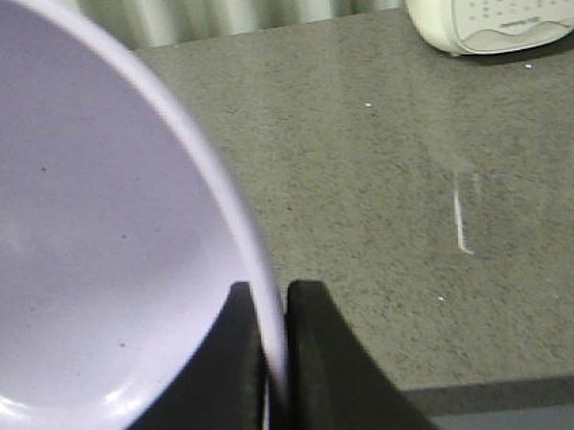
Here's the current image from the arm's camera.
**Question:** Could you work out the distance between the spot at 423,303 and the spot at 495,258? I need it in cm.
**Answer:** 7.9 cm.

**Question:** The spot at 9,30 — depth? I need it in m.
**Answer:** 0.135 m.

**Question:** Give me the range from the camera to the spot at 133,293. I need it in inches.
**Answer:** 6.6 in.

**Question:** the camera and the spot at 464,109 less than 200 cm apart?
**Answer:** Yes.

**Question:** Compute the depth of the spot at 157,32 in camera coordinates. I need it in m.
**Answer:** 1.056 m.

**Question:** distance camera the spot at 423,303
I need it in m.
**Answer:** 0.585 m.

